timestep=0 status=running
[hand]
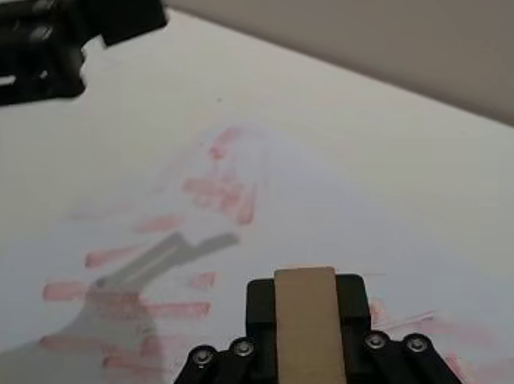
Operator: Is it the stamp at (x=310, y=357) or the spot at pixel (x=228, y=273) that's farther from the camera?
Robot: the spot at pixel (x=228, y=273)
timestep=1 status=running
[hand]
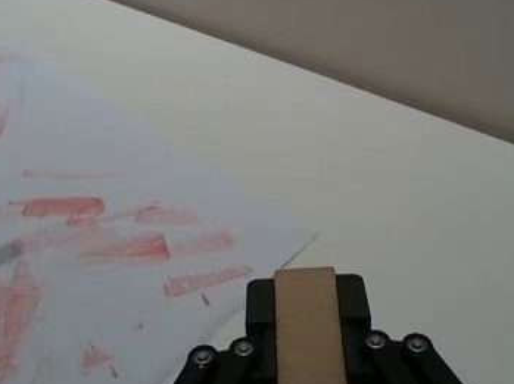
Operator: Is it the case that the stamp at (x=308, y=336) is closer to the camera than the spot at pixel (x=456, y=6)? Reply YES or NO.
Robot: YES
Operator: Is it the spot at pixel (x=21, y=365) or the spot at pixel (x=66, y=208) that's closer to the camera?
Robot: the spot at pixel (x=21, y=365)
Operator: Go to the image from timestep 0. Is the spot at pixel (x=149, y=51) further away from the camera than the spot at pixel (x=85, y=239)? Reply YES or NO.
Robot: YES
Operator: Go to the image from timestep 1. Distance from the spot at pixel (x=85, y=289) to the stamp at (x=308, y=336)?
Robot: roughly 16.6 centimeters
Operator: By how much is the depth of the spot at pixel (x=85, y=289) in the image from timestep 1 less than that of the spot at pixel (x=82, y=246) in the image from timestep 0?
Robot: 6.4 centimeters
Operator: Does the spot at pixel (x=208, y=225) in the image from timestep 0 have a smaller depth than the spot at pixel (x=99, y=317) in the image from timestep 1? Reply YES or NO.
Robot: NO
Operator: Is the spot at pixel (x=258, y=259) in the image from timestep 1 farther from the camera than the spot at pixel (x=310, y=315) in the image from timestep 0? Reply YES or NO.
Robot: YES
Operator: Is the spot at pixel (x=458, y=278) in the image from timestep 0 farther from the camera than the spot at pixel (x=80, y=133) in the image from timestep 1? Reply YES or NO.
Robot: NO
